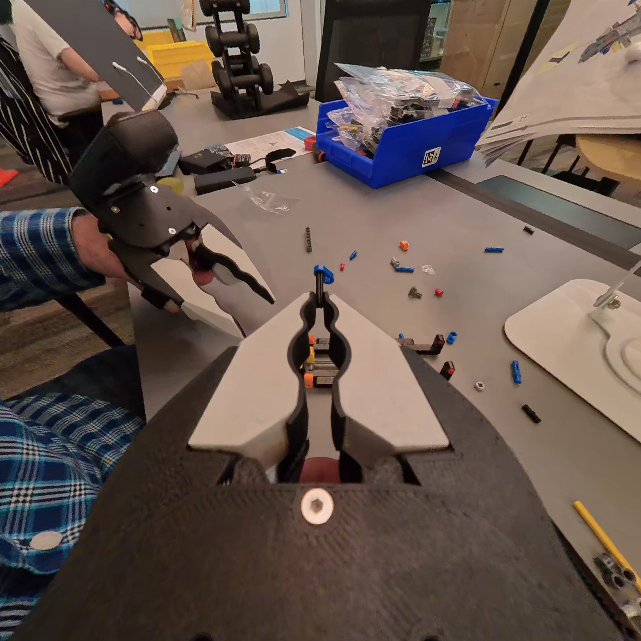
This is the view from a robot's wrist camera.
(1) Give the 3D distance separating the spot at pixel (312, 306) and the blue bin located at (409, 145). Tell me briefly.
Solution: Just about 50.3 cm.
(2) Need depth of the blue bin located at (409, 145) from the camera. Tell me briefly.
Solution: Depth: 48.4 cm.
(3) So which is further, the spot at pixel (351, 577) or the spot at pixel (272, 414)? Tell me briefly.
Solution: The spot at pixel (272, 414), I'd say.
(4) Which has the lower depth value, the spot at pixel (312, 306) or the spot at pixel (288, 55)? Tell me briefly.
Solution: The spot at pixel (312, 306) is in front.
(5) What is the depth value of the spot at pixel (495, 435)? Tell me briefly.
Solution: That's 6.6 cm.
(6) between the spot at pixel (168, 499) and the spot at pixel (189, 336) which is further from camera
Tell me briefly.
Solution: It's the spot at pixel (189, 336).
